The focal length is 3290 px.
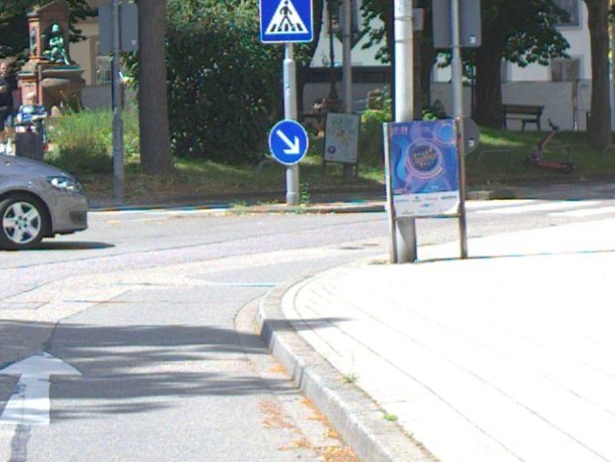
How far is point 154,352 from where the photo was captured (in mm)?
20301

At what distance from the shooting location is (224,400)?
55.6ft

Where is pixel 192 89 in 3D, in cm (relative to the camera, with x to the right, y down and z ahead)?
(-189, -230, 5409)

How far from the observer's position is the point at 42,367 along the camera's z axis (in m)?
18.9

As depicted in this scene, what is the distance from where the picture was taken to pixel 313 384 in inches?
706

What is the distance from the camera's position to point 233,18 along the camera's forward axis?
2373 inches

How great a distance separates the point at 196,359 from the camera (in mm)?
19689

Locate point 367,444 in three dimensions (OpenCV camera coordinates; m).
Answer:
(0.26, 0.93, 14.51)

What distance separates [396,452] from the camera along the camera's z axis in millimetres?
13443

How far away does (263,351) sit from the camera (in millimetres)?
20557

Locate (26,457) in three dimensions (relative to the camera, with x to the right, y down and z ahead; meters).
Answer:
(-1.21, 0.97, 14.13)

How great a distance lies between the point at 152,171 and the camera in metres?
51.6
